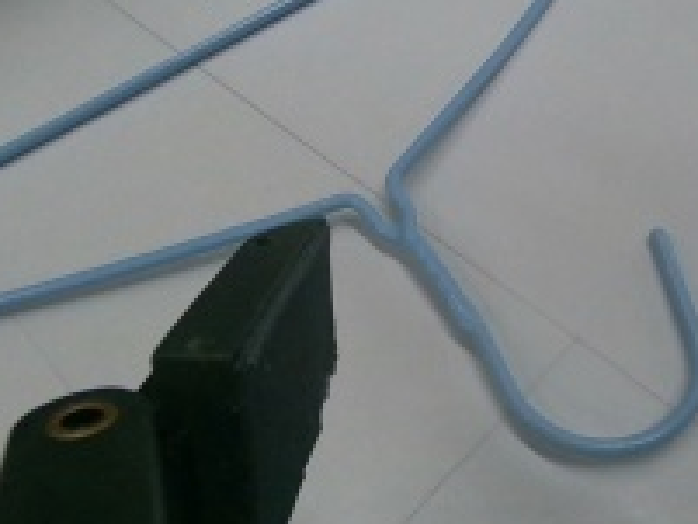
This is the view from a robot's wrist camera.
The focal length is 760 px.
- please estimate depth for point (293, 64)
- 257 mm
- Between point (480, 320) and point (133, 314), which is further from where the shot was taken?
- point (133, 314)
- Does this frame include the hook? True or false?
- true
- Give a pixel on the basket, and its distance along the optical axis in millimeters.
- I can't tell, because I don't see any basket.
